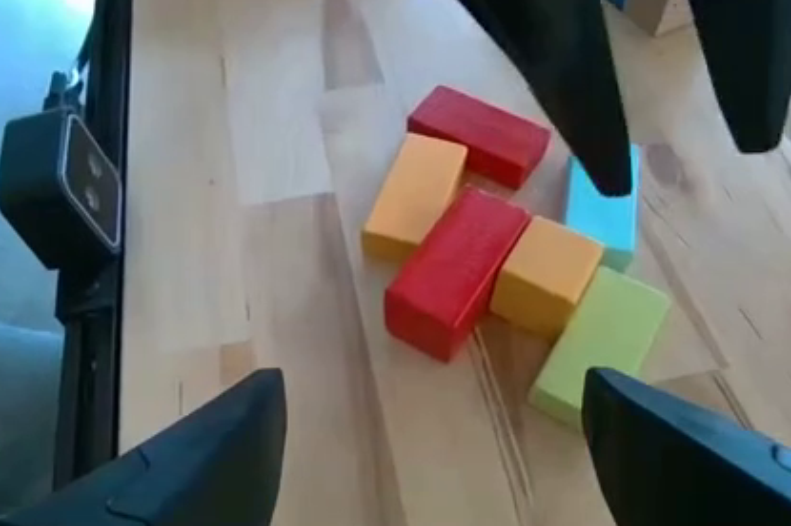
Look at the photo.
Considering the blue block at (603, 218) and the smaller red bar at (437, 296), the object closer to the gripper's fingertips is the smaller red bar.
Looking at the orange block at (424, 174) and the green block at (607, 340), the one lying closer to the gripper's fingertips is the green block.
